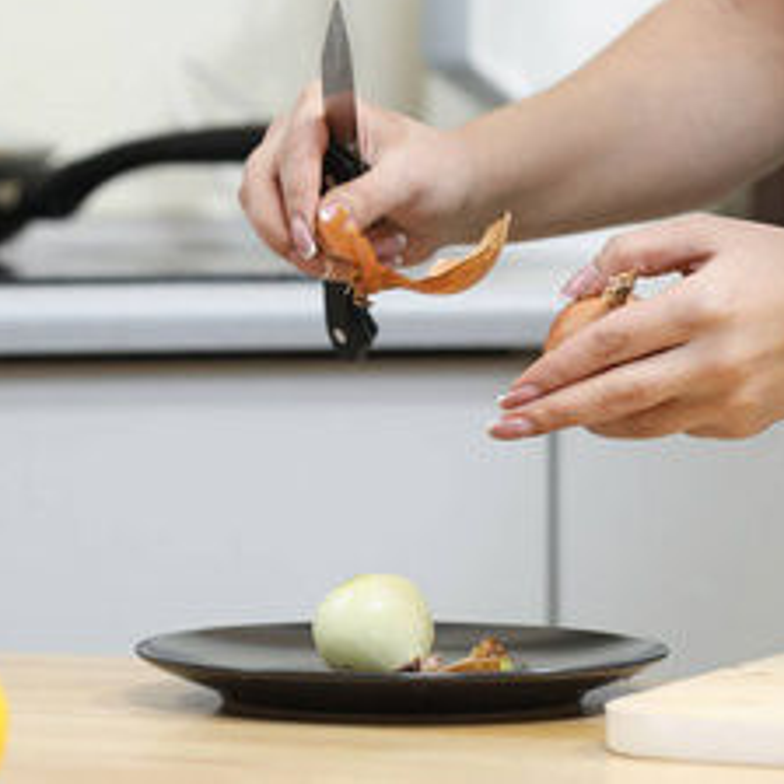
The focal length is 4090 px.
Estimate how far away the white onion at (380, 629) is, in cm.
162.5
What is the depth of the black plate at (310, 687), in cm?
160.7
